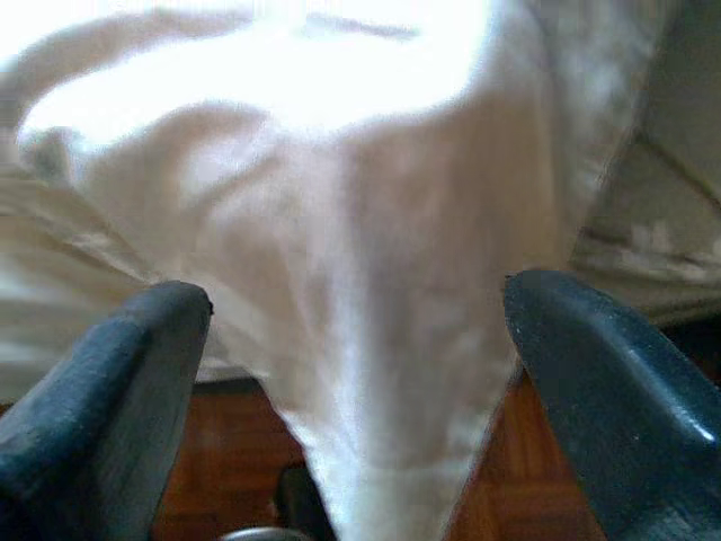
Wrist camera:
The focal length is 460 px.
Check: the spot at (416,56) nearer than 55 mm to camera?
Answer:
no
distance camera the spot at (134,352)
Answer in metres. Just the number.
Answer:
0.066
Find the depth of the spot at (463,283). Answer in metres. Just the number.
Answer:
0.145
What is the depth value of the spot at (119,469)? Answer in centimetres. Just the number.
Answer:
6.2
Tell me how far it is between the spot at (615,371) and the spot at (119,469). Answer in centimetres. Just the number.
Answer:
7.2
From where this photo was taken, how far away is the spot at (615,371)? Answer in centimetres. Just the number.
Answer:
6.6
